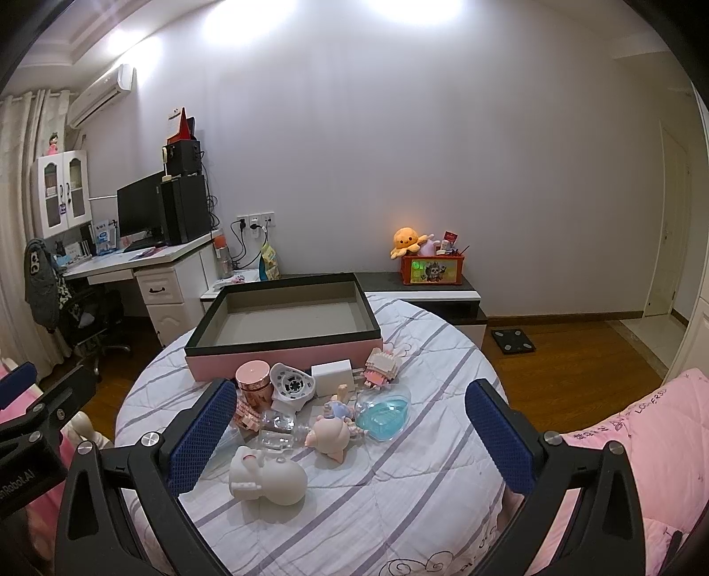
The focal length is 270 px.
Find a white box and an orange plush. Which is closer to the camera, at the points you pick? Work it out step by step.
White box: at (331, 375), depth ≈ 32.4 cm
Orange plush: at (407, 240), depth ≈ 136.5 cm
Depths: 32.4 < 136.5
Closer to the camera: white box
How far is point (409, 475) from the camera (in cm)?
22.0
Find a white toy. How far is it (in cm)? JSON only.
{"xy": [279, 479], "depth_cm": 18.8}
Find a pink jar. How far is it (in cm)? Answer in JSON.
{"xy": [252, 375], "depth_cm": 30.2}
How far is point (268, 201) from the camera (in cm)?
148.0
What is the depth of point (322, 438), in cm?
24.3
